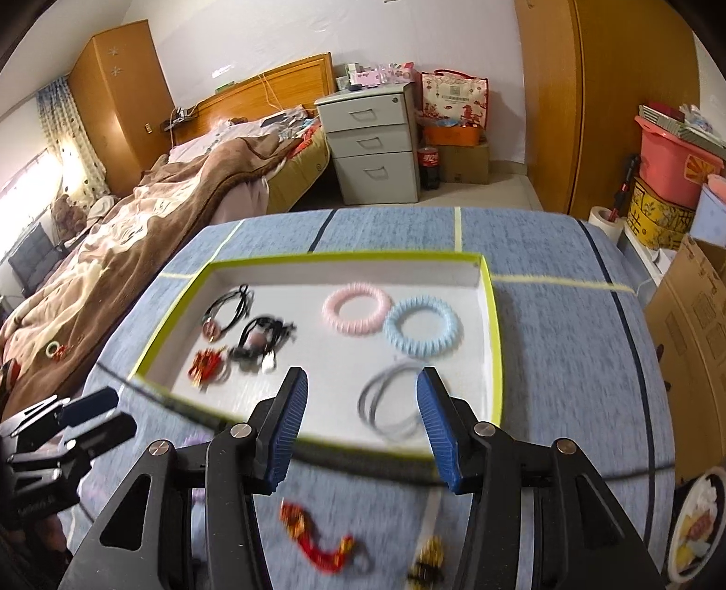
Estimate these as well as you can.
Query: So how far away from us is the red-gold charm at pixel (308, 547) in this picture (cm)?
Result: I'd estimate 11.0 cm.
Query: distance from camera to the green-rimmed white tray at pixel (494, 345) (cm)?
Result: I'd say 15.5 cm.
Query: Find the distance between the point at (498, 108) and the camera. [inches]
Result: I'd say 47.0 in.
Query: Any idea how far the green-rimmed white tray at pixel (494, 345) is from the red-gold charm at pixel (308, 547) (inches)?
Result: About 6.3 in apart.
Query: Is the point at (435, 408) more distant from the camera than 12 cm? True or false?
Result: false
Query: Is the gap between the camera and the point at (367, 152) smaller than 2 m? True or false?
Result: true
